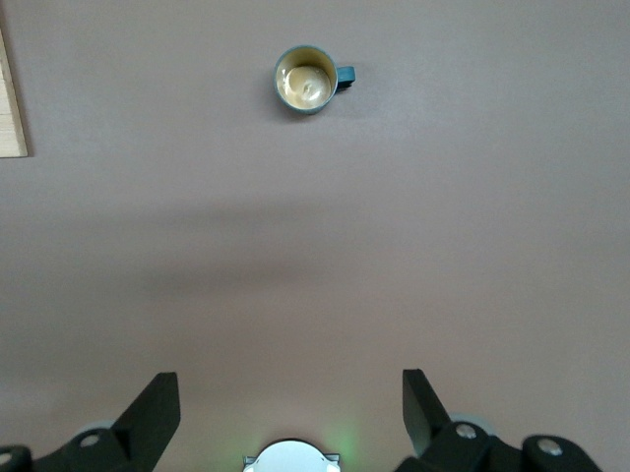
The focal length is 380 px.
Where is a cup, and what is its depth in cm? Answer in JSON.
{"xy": [307, 78], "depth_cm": 57.7}
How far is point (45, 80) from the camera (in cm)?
58.4
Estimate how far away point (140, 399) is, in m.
0.12
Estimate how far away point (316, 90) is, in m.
0.58
